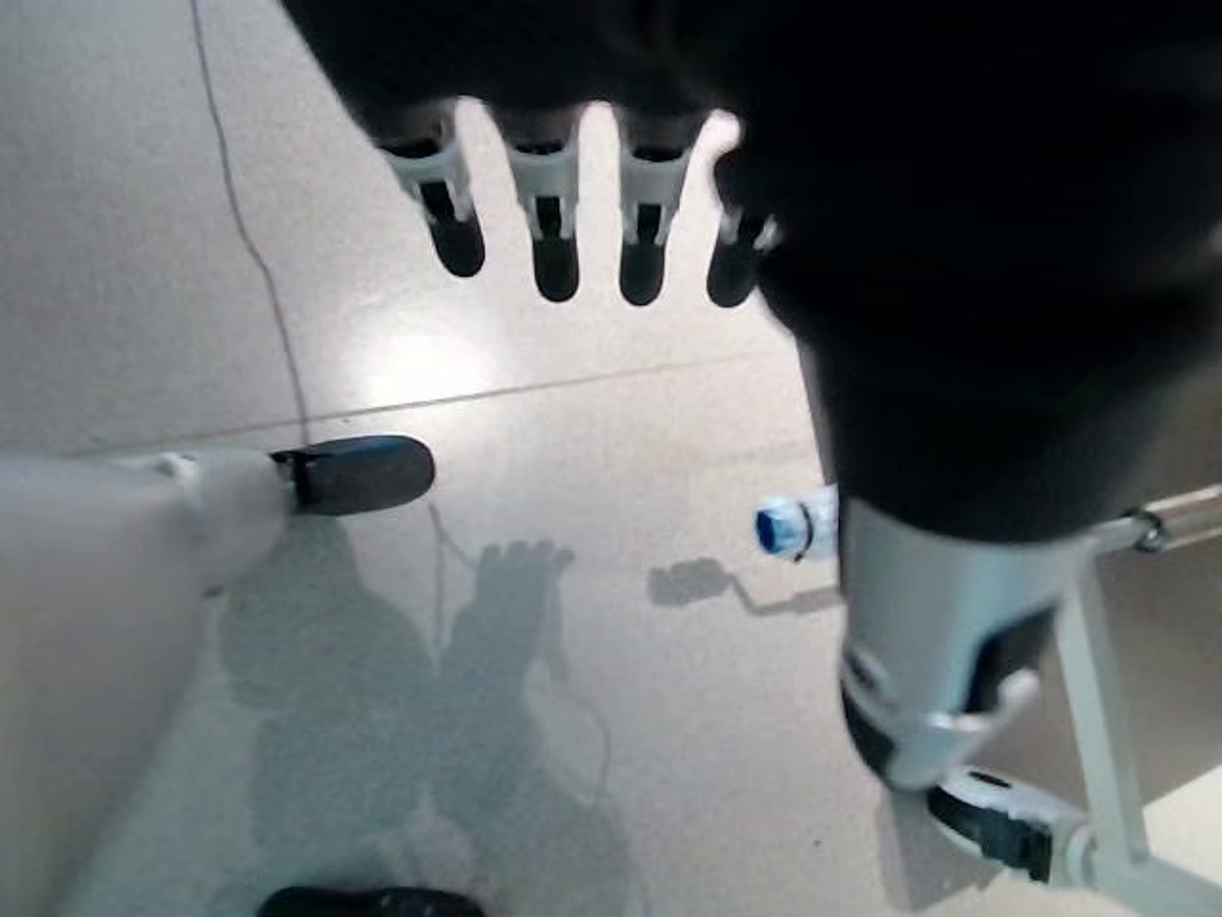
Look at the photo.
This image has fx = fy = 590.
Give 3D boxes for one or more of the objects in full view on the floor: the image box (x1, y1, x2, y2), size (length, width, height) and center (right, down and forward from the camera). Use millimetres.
- black shoe: [273, 436, 435, 516]; [123, 67, 34]; [-226, 15, 545] mm

